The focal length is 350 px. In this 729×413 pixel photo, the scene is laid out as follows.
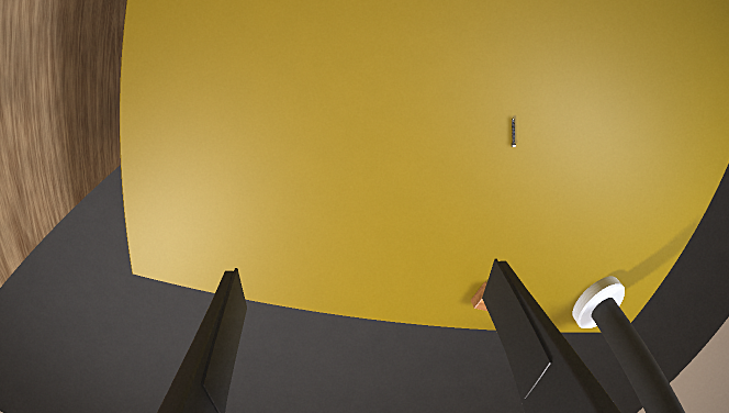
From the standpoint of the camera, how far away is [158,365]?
1427 mm

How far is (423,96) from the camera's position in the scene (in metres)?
0.271

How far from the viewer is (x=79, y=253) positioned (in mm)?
1048

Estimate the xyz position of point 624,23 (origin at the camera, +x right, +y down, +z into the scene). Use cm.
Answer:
(26.0, -17.7, 24.4)

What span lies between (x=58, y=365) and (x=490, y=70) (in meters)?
2.625

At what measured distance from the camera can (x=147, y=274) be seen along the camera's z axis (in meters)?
0.333

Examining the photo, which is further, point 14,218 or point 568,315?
point 568,315

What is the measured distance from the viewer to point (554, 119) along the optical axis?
291mm

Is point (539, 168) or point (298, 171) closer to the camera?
point (298, 171)

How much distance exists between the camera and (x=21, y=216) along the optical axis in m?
0.272

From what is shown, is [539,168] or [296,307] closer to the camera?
[539,168]

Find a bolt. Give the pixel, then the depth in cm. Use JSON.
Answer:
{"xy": [513, 133], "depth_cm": 29.1}

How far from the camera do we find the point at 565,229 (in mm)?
359

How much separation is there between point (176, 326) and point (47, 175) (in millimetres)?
1185

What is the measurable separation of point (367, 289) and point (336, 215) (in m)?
0.100

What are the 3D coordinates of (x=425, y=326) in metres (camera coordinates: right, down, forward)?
(0.264, 0.502, 1.397)

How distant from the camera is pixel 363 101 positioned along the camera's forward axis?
268 millimetres

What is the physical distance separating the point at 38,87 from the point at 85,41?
0.109 m
